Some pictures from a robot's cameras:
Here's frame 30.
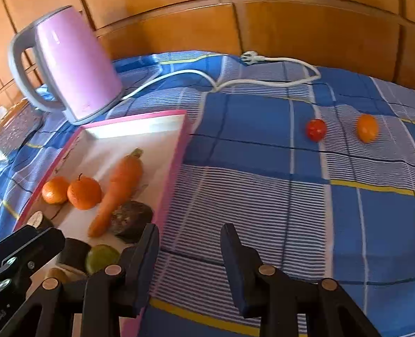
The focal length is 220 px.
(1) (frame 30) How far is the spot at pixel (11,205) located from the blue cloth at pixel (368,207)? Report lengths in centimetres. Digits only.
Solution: 49.6
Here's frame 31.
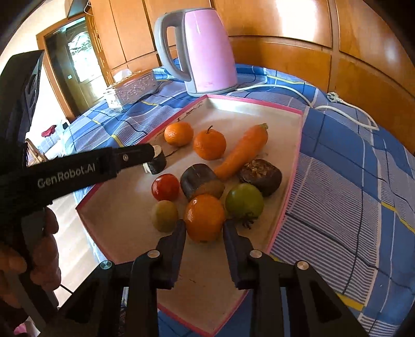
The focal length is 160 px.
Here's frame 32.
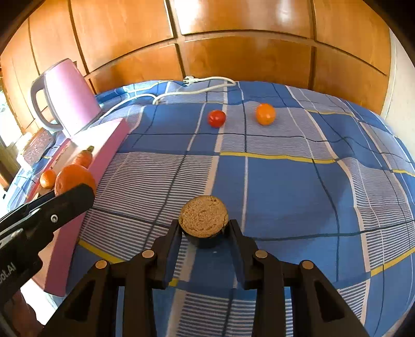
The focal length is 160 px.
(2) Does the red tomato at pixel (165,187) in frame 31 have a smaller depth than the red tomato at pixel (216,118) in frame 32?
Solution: Yes
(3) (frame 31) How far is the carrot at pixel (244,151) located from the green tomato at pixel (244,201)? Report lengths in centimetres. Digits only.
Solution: 6.7
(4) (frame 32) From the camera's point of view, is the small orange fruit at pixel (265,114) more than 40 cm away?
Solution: No
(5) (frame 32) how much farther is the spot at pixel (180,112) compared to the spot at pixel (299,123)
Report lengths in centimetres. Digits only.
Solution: 5.4
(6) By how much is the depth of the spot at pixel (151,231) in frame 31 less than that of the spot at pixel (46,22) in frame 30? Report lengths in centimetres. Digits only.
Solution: 8.0
